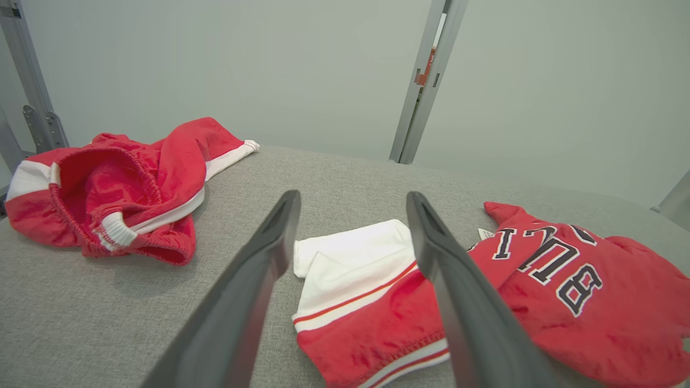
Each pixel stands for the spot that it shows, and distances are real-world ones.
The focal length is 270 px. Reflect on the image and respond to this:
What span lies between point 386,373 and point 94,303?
0.683 ft

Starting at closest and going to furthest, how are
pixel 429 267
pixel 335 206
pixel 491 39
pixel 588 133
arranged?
pixel 429 267 → pixel 335 206 → pixel 491 39 → pixel 588 133

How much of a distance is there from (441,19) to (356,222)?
58.0 centimetres

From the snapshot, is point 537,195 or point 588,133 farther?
point 588,133

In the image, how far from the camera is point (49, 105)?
67.9cm

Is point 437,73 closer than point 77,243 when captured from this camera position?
No

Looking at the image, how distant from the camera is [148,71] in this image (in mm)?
647

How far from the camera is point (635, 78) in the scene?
0.667 meters

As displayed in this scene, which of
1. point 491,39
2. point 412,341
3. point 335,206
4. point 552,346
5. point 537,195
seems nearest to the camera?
point 412,341

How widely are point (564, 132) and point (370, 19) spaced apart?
25.05 inches

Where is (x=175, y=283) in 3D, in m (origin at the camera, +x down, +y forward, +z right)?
(0.077, 0.203, -0.132)

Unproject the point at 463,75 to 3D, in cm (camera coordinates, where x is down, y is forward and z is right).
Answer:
(-28.1, 66.5, 30.4)

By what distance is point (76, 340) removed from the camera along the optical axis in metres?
0.161

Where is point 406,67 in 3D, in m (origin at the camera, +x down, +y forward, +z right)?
(-0.296, 0.655, 0.156)

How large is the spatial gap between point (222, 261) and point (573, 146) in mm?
975

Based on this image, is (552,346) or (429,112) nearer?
(552,346)

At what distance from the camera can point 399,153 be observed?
781mm

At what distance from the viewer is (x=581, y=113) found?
715 mm

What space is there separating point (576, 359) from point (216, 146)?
43.3 centimetres

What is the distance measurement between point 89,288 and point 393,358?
0.224 m

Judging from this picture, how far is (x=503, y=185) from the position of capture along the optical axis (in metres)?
0.473

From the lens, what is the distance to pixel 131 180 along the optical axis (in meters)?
0.242

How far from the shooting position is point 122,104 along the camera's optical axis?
0.687 meters
